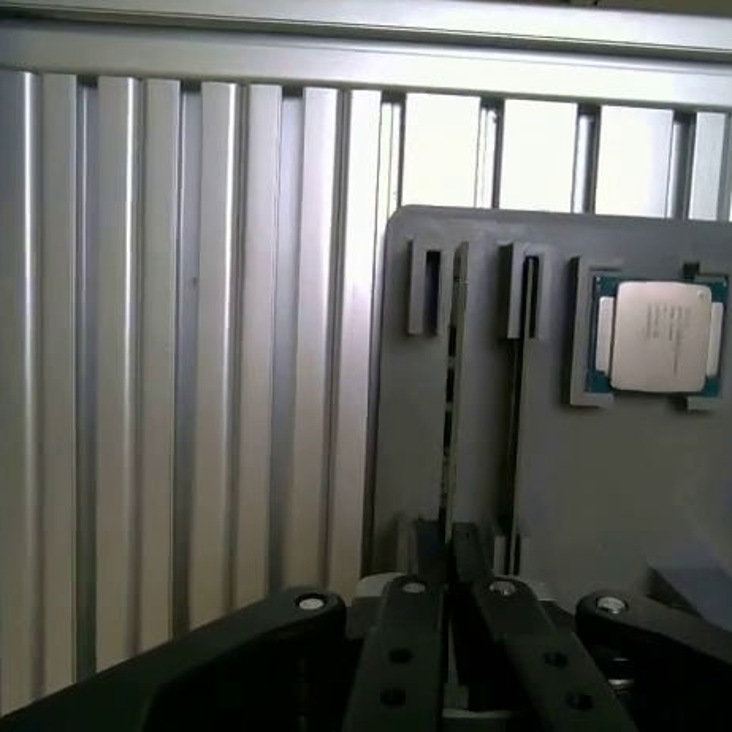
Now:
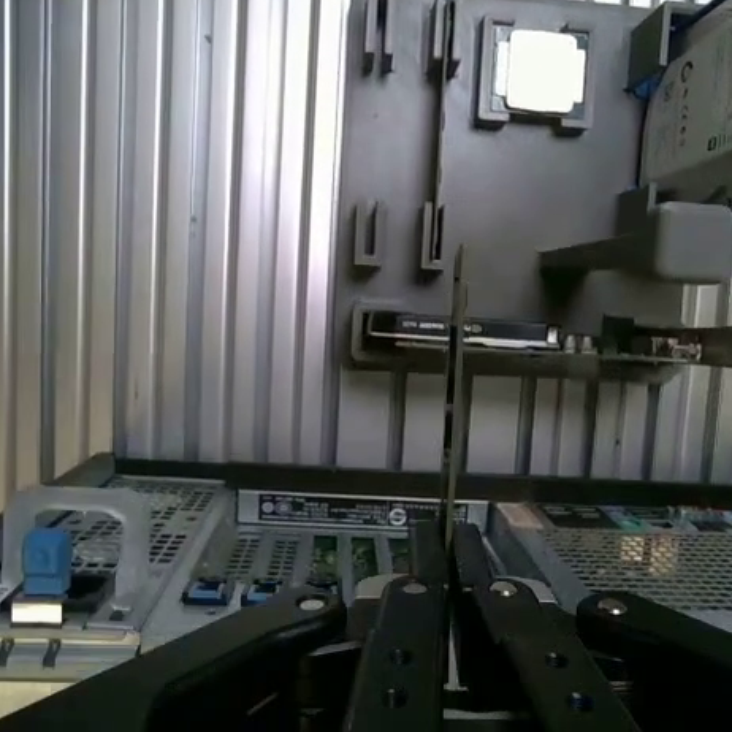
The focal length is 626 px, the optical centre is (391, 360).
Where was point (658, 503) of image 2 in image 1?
out of view
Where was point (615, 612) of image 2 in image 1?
on the gripper
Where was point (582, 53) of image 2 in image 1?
[718, 306]
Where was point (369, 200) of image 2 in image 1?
[415, 510]
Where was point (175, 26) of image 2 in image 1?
[147, 276]
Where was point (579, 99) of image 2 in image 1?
[713, 370]
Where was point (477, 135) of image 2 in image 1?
[567, 416]
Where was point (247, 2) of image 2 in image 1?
[246, 239]
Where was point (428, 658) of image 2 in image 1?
on the gripper
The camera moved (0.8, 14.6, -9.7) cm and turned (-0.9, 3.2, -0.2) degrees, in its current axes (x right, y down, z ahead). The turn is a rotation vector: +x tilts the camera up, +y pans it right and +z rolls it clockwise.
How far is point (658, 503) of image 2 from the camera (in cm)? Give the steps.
Match in image 1: out of view, so can't triangulate
Depth by eye ~ 37.0 cm
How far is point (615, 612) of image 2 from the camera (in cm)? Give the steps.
Match in image 1: it moves with the camera, so can't triangulate
Depth by eye ~ 9.8 cm
